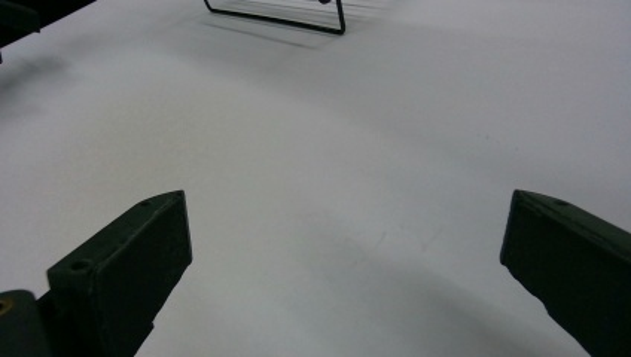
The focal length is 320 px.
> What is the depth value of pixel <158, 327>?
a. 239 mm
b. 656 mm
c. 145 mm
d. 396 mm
c
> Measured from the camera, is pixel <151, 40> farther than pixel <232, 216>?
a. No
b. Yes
b
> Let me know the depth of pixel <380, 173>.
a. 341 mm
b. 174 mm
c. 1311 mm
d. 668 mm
b
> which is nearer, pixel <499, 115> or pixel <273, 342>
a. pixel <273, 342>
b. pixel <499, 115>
a
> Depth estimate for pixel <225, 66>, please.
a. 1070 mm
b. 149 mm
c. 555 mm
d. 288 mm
d
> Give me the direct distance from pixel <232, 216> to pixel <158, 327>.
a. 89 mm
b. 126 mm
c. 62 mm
c
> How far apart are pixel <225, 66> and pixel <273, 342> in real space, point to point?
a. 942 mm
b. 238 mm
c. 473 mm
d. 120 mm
b
